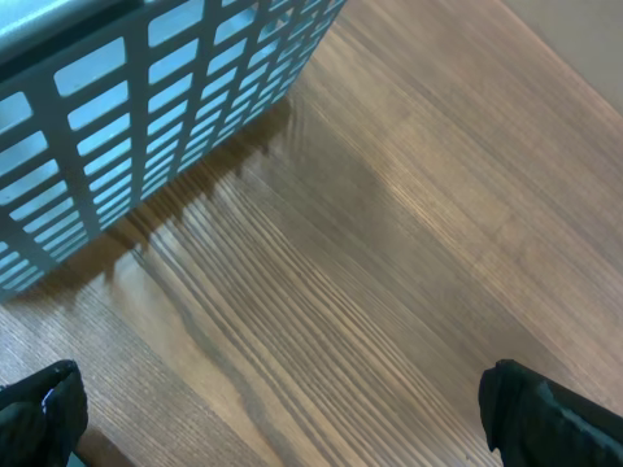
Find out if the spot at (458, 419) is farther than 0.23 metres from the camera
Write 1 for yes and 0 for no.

1

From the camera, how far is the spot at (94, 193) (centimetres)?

I'd estimate 23.5 centimetres.

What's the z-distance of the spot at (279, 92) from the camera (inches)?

The depth is 14.5 inches.

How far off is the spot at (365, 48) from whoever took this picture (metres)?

Somewhere near 0.499 metres.

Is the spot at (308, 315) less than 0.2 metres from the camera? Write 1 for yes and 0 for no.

0

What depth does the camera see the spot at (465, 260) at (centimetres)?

The depth is 44.9 centimetres.

